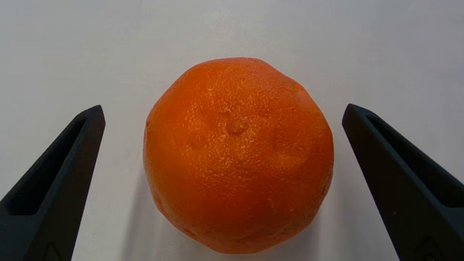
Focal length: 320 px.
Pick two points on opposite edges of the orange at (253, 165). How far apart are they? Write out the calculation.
True span ≈ 6.7 cm
Edges: (155, 103), (319, 207)
Span in pixels = √((319 - 155)² + (207 - 103)²) = 194 px
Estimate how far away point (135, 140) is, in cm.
18.1
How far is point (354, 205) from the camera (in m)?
0.15
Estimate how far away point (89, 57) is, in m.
0.21
